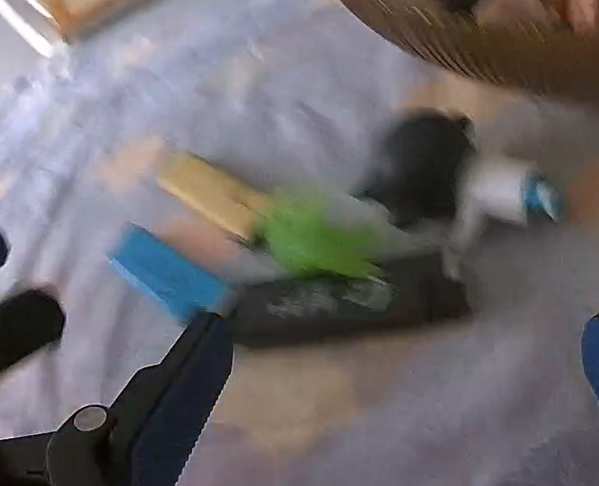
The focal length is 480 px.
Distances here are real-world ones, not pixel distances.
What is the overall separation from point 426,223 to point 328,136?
73 mm

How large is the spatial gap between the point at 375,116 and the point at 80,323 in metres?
0.178

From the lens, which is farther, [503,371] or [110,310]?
[110,310]

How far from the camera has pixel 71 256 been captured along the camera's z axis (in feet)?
0.832

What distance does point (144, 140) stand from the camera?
286mm

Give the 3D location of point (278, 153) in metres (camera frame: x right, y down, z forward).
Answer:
(-0.011, -0.043, 0.230)

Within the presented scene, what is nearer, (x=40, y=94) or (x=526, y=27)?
(x=526, y=27)

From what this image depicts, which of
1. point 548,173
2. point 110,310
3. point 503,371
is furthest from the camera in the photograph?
point 110,310

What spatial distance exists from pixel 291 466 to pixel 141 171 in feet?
0.620

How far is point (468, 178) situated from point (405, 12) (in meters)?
0.059

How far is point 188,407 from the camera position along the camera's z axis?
3.76 inches

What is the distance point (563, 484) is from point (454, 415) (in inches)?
1.58

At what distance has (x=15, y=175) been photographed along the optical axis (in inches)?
13.52

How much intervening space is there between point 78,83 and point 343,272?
353mm

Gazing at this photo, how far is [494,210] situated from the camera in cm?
14.8

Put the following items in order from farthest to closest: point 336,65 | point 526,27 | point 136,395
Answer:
point 336,65
point 526,27
point 136,395

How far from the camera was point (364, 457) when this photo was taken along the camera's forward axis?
0.139 metres

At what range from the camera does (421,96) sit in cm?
21.4

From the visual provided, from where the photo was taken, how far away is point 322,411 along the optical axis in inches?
6.02

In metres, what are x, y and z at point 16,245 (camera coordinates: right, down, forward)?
(-0.195, 0.008, 0.286)

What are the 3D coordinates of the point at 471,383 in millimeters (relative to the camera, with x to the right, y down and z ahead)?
(51, 45, 137)

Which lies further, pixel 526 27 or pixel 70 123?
pixel 70 123

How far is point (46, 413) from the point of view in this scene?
0.657ft
